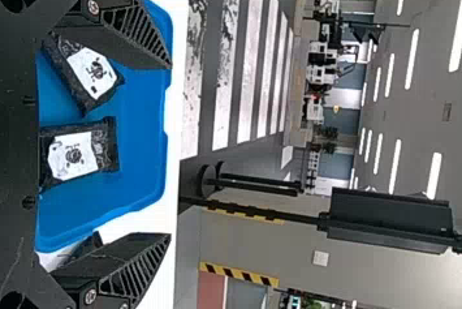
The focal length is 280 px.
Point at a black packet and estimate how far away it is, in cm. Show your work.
Location: (78, 145)
Edge pixels: (73, 125), (82, 177)
Apparent span = √((82 - 73)² + (177 - 125)²) = 53 px
Actual span ≈ 6.8 cm
Depth = focal length · actual span / apparent span = 280 · 6.8 / 53 = 35.9 cm
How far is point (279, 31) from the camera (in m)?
4.862
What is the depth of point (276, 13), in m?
4.483
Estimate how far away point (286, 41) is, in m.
5.670
